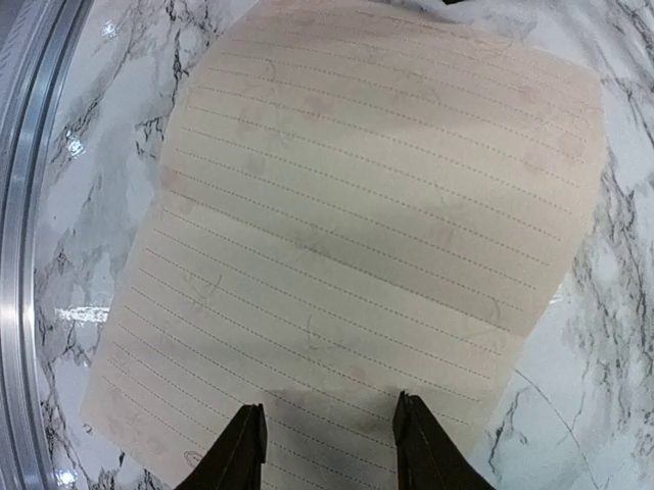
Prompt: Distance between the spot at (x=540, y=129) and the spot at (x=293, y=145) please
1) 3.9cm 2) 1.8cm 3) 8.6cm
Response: 3) 8.6cm

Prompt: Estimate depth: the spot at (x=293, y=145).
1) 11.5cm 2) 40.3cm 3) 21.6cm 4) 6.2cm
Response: 1) 11.5cm

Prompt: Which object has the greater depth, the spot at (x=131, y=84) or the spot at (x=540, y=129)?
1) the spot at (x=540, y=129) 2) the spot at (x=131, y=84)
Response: 2) the spot at (x=131, y=84)

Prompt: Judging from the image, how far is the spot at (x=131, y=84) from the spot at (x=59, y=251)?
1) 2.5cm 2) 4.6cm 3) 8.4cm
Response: 3) 8.4cm

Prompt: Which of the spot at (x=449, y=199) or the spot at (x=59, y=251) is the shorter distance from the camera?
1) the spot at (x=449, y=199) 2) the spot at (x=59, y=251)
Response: 1) the spot at (x=449, y=199)

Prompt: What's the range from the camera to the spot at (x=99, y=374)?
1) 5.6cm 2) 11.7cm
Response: 2) 11.7cm

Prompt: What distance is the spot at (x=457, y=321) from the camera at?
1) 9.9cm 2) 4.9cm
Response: 1) 9.9cm

